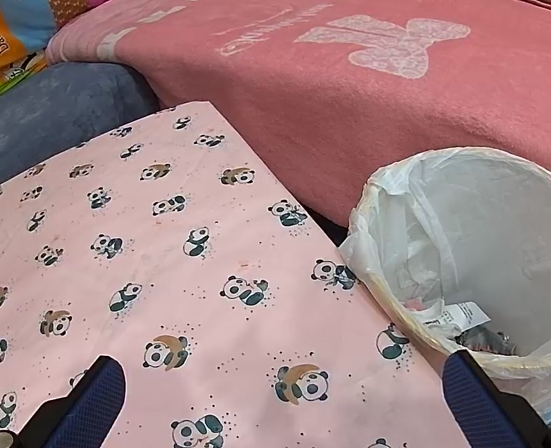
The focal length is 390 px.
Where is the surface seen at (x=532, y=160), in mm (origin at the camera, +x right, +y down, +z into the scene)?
(268, -70, 347)

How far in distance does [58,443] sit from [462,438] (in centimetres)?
22.0

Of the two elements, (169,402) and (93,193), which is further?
(93,193)

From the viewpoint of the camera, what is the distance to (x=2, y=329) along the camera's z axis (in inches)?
11.53

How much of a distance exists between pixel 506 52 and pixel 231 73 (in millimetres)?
418

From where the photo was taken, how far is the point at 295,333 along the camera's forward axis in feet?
0.867

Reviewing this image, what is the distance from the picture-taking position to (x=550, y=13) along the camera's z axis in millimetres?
621

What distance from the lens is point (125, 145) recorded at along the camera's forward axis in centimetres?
47.8

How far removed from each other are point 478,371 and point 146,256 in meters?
0.299

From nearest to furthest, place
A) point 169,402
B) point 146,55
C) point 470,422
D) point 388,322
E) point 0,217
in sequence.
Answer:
point 470,422 < point 169,402 < point 388,322 < point 0,217 < point 146,55

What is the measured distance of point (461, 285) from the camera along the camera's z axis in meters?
0.473

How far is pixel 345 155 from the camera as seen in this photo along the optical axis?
508 mm

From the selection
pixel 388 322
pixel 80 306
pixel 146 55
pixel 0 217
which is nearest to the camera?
pixel 388 322

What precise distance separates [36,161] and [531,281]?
2.647 ft

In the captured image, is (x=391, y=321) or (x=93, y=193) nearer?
(x=391, y=321)

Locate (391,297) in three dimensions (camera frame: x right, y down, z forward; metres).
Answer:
(0.079, 0.049, 0.257)

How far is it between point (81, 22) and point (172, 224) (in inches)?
34.80

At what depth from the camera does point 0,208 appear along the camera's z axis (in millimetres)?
425

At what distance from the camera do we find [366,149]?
1.576ft

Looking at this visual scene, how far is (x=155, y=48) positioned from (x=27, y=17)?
50.4cm

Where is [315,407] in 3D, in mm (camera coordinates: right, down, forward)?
(24, 114, 225)

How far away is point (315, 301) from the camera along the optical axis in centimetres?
28.1

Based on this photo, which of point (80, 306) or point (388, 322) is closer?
point (388, 322)
